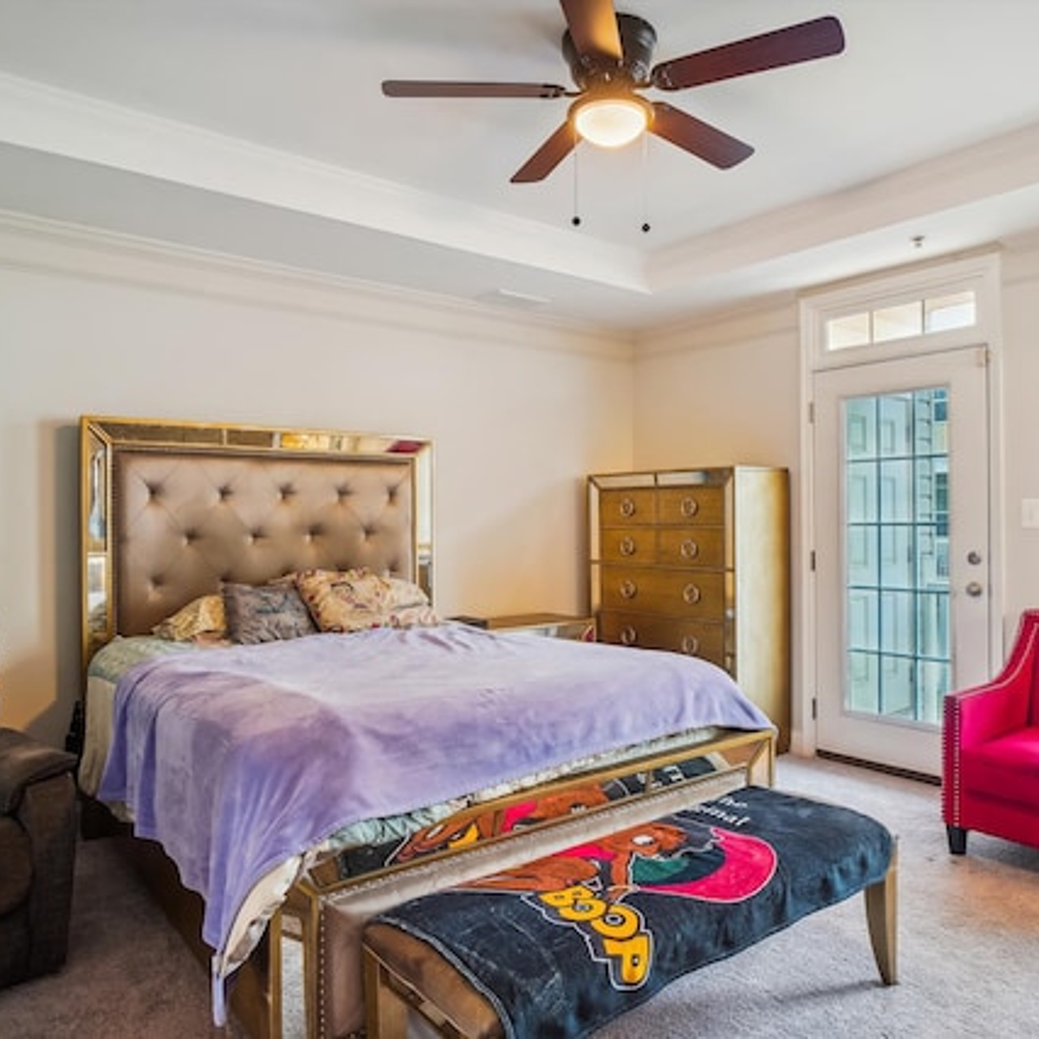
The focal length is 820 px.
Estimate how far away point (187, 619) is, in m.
3.326
